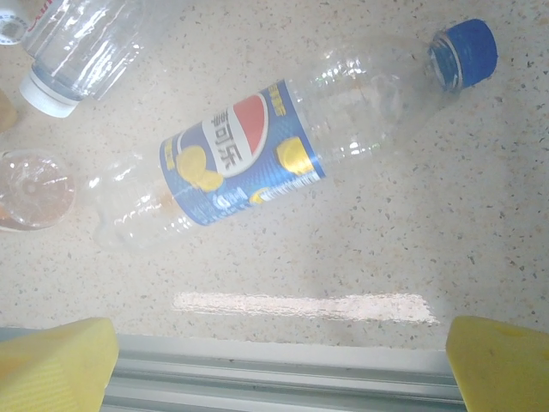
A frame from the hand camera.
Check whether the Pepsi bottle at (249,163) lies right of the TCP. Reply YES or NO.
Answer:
NO
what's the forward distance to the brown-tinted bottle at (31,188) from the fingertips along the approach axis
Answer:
about 14.4 centimetres
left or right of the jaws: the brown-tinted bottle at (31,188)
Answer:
left
